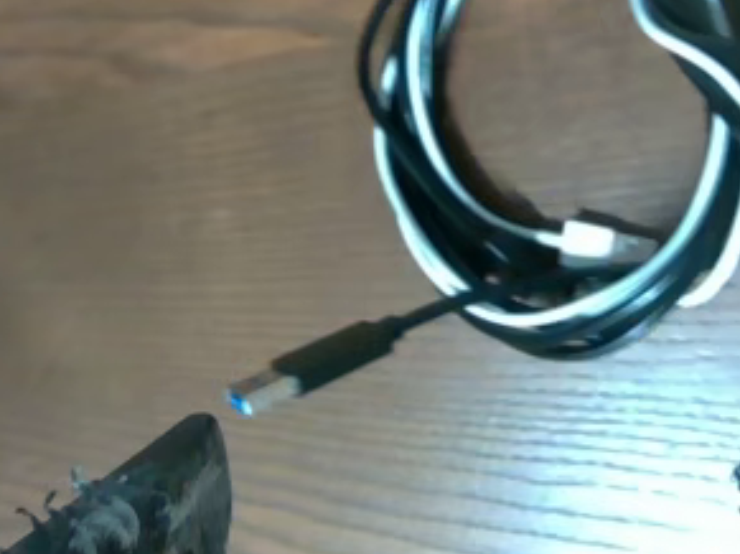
Q: What depth would a depth sensor at the camera report for the surface at (3, 298)? A rough figure will do. Write numbers in words.
A: three hundred eighty-one millimetres
Q: Distance of the surface at (235, 461) from the lens? A rough figure will do. Write numbers in words.
A: three hundred seventeen millimetres
Q: Please compare the surface at (324, 212) and the surface at (41, 445) and say which is nearer to the camera.
A: the surface at (324, 212)
Q: Please tell me whether the surface at (179, 268) or the surface at (715, 415) is farther from the camera.
A: the surface at (179, 268)
Q: Tell me the distance from the camera to the surface at (184, 344). A rough figure will do. Write numbers in words.
A: three hundred twenty-three millimetres
Q: Now find how far the surface at (235, 461) is from the surface at (179, 268). A rough figure will do. Write numbers in words.
A: seventy-four millimetres
